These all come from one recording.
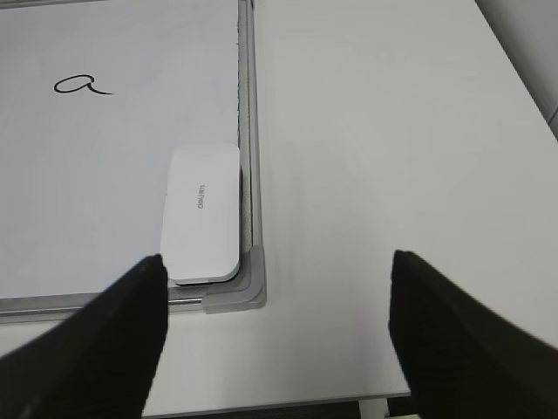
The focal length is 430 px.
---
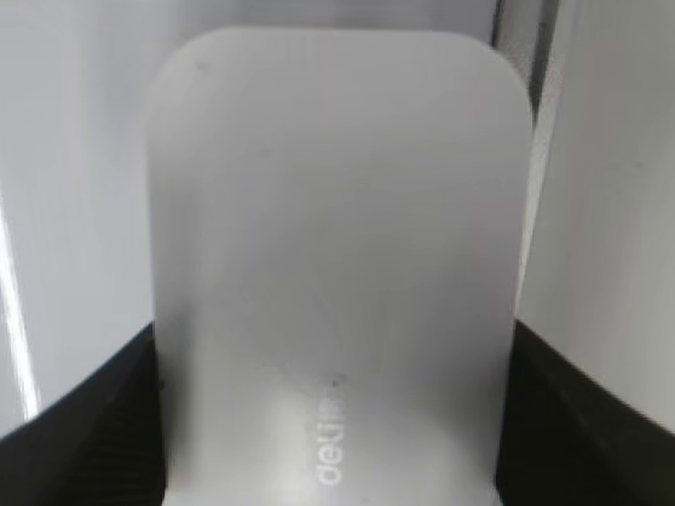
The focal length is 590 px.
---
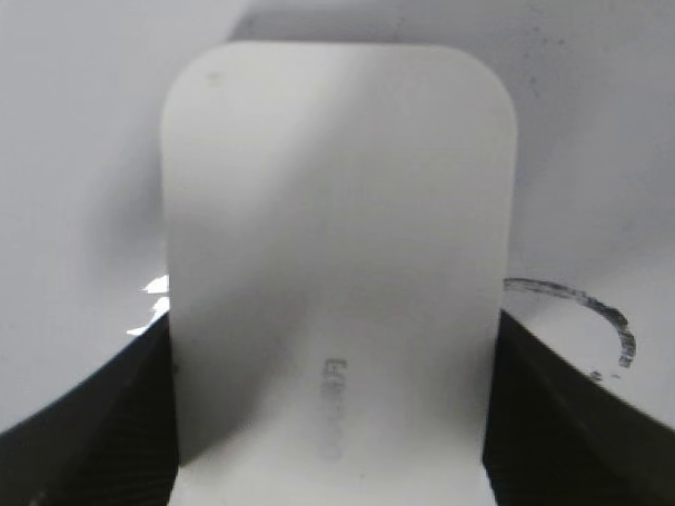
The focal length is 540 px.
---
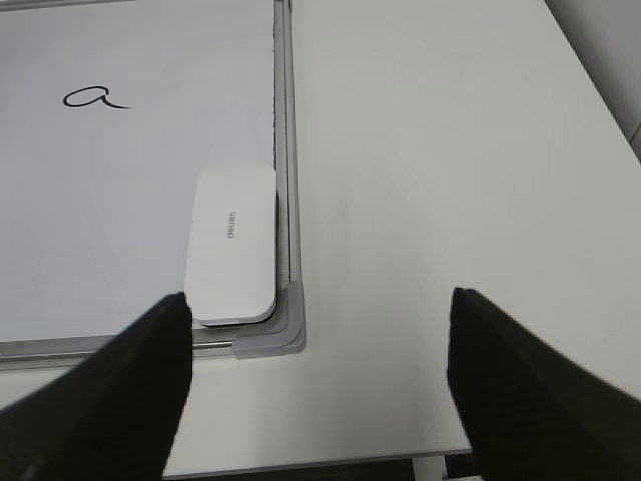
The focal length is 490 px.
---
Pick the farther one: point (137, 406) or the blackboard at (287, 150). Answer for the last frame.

blackboard at (287, 150)

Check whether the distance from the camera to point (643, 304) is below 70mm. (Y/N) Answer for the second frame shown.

N

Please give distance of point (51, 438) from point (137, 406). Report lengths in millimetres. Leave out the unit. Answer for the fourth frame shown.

24

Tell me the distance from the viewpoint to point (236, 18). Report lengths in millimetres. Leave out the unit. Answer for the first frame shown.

546

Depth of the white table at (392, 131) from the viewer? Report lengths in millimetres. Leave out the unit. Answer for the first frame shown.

433

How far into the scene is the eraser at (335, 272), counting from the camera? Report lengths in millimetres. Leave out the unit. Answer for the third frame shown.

97

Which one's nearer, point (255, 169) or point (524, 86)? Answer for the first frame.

point (255, 169)

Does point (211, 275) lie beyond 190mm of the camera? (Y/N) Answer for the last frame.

Y

